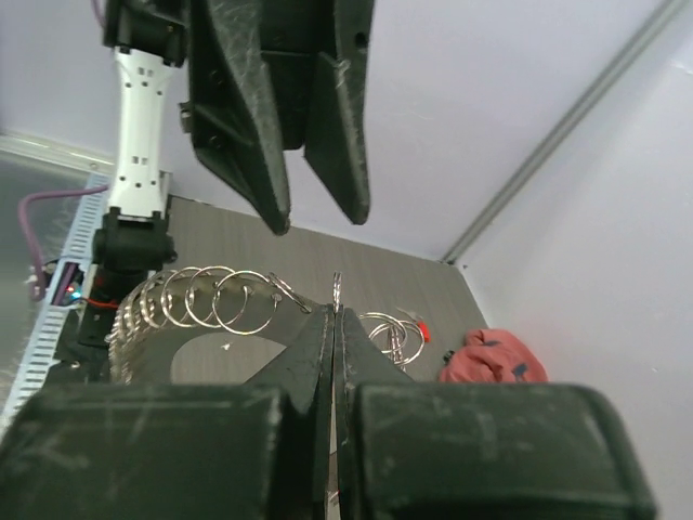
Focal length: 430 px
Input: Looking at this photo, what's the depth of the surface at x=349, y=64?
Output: about 0.18 metres
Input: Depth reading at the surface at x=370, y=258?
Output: about 0.95 metres
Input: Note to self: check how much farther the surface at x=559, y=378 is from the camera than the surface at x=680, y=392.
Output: about 0.18 metres
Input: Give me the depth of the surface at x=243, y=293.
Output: about 0.15 metres
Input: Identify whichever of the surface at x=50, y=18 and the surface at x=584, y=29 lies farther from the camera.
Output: the surface at x=584, y=29
